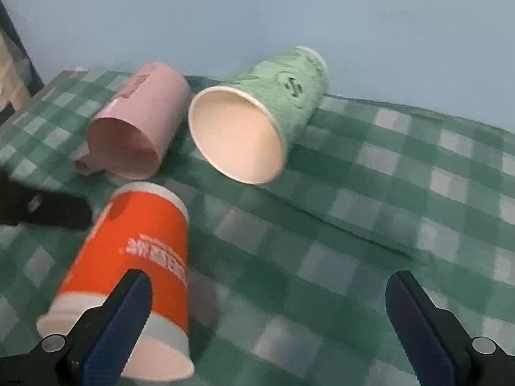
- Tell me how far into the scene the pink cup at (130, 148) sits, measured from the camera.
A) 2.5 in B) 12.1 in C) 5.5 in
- B)
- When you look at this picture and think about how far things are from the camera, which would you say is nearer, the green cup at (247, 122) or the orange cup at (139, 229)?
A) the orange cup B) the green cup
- A)
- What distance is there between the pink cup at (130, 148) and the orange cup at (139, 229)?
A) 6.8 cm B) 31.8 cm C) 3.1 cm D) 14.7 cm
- D)
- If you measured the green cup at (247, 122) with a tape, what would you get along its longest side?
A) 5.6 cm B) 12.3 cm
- B)
